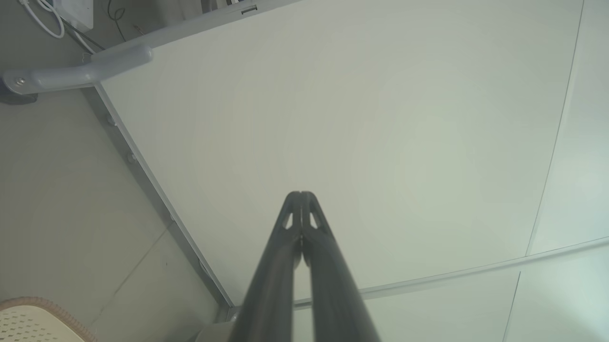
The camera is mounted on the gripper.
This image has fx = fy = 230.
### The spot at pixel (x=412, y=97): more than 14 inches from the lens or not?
yes

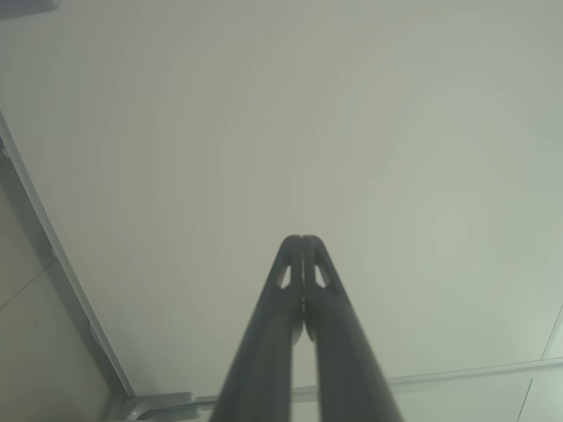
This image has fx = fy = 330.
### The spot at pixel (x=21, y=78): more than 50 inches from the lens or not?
no

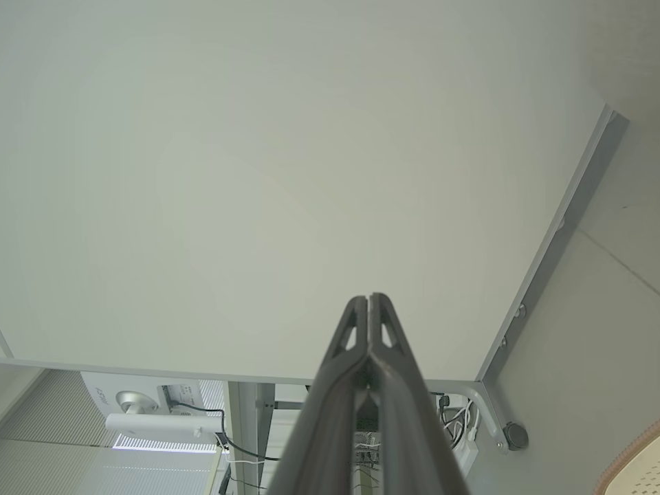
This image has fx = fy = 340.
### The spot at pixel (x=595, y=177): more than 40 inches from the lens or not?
no

